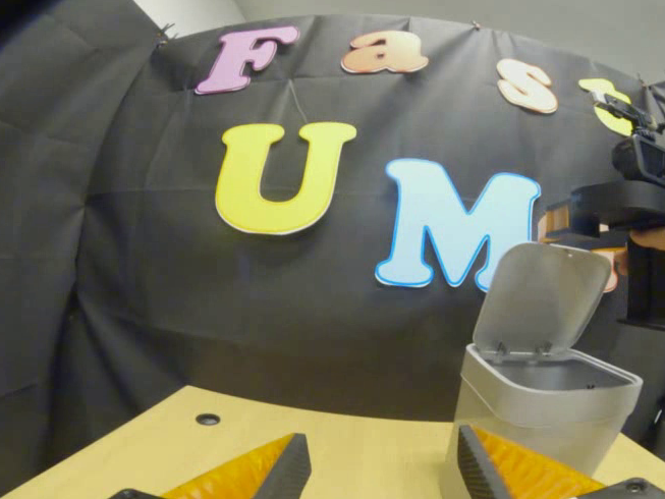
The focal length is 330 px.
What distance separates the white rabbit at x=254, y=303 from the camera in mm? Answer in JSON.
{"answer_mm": null}

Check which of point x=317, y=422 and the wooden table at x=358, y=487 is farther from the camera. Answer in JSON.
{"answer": "point x=317, y=422"}

